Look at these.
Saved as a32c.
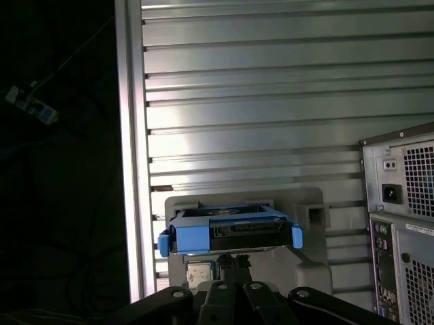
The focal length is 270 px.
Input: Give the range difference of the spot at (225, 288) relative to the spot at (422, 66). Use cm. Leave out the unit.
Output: -27.4
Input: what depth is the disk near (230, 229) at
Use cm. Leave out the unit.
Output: 21.9
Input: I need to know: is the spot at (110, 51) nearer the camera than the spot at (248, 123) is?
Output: No.
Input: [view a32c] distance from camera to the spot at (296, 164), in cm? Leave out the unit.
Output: 37.8
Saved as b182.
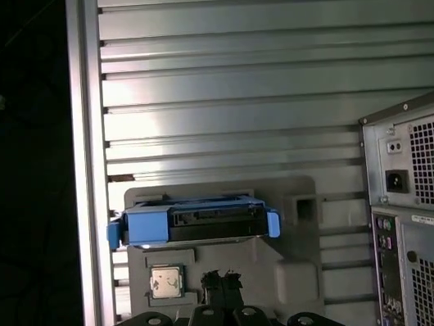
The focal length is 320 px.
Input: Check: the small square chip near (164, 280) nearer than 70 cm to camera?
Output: Yes.
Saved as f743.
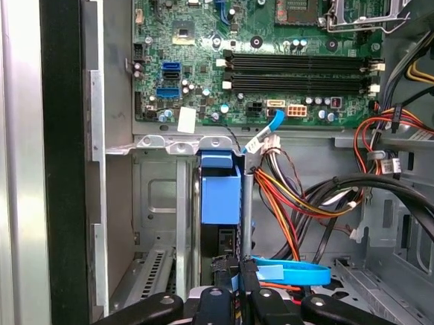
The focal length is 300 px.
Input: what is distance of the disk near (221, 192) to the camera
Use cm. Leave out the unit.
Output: 16.0
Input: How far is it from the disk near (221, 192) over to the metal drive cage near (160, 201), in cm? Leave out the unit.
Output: 17.0
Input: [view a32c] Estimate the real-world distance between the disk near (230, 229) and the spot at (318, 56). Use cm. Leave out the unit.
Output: 29.9
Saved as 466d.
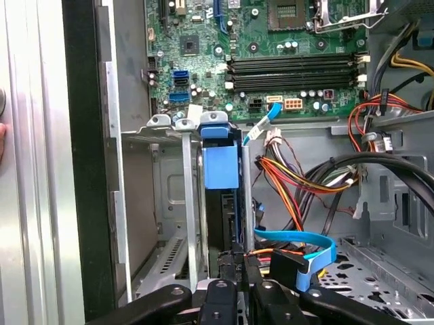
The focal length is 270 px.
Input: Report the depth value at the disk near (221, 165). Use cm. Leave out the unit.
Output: 16.8
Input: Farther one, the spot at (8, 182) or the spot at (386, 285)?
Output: spot at (8, 182)
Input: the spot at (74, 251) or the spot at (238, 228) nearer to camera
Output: spot at (238, 228)
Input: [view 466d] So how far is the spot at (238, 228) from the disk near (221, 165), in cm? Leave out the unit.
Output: 4.4
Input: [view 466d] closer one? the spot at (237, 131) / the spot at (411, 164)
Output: spot at (237, 131)
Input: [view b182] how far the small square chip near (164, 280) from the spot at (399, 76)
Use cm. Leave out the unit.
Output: 36.2
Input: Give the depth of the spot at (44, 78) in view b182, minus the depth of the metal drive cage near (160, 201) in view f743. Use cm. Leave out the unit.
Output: 85.2
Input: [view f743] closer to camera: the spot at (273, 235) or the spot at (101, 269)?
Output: spot at (101, 269)
